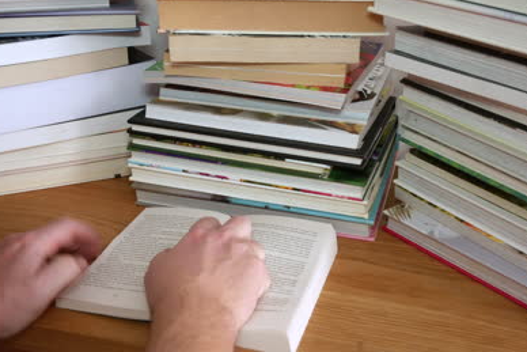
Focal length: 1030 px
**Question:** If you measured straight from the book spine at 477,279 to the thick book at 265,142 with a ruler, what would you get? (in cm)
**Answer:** 26.9 centimetres

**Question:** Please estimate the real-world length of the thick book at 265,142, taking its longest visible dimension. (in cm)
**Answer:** 26.7 centimetres

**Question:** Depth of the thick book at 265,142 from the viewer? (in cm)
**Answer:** 112.3 centimetres

